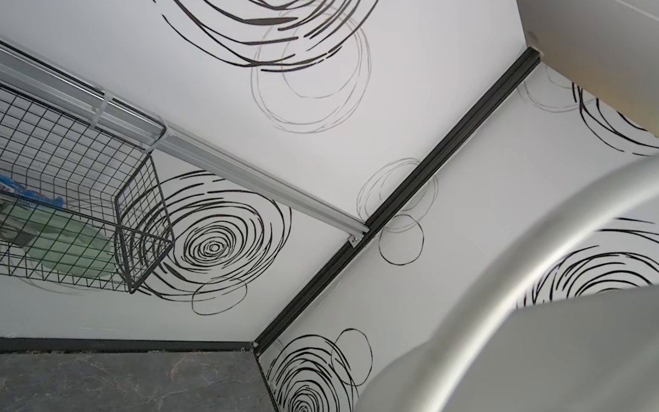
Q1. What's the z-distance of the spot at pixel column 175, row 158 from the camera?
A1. 0.582 meters

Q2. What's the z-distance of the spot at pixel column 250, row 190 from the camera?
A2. 0.674 meters

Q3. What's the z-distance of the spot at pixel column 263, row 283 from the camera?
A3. 0.874 meters

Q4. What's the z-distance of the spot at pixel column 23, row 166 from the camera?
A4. 0.466 meters

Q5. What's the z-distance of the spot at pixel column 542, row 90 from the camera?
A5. 0.752 meters

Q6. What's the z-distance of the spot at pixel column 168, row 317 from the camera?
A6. 0.787 meters

